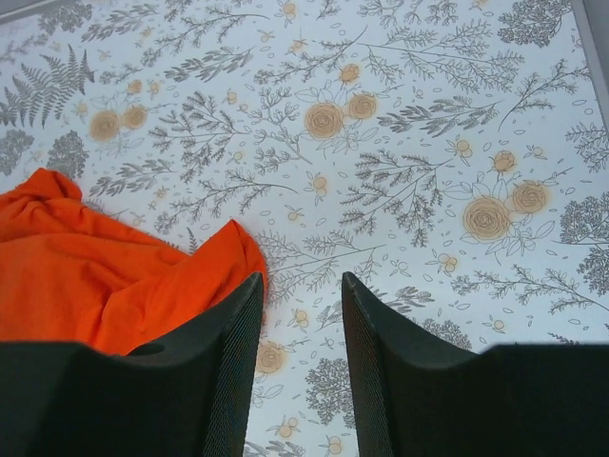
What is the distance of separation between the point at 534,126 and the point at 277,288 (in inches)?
11.04

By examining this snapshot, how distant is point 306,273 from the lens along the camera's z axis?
36.1 centimetres

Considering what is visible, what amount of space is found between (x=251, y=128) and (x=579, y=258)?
12.93 inches

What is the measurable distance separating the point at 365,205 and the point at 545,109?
0.600 ft

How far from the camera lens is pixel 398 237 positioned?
347mm

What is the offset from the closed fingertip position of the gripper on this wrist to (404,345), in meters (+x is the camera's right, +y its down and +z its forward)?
(0.022, 0.004, -0.072)

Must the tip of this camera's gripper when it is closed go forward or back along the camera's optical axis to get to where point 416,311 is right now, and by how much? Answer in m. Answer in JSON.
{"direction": "forward", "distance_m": 0.185}

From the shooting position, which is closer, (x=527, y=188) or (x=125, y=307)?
(x=527, y=188)

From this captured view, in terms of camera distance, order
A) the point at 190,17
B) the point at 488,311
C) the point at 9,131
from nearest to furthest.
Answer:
the point at 488,311, the point at 190,17, the point at 9,131

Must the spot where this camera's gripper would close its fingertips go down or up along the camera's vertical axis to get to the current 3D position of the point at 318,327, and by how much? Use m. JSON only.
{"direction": "down", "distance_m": 0.069}

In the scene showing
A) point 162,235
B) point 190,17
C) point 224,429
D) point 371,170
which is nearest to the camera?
point 224,429

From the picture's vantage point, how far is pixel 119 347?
0.362 meters

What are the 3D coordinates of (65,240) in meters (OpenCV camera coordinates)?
(-0.243, 0.008, 0.375)

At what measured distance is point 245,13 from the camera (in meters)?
0.417

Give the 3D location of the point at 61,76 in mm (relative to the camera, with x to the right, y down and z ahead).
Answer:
(-304, -195, 461)

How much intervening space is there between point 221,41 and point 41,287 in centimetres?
32.2

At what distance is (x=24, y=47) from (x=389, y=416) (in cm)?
62.6

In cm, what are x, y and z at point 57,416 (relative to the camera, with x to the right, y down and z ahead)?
(-2.2, 1.6, 3.3)

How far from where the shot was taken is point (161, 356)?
6.7cm

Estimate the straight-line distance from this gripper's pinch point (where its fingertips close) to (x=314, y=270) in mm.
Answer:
211

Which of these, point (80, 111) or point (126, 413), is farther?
point (80, 111)

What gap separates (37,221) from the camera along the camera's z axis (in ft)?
1.289

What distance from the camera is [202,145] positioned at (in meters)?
0.405

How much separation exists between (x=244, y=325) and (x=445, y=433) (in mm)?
64

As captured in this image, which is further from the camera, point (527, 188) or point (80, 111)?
point (80, 111)

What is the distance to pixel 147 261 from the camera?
0.372 m

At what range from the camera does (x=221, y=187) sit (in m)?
0.393
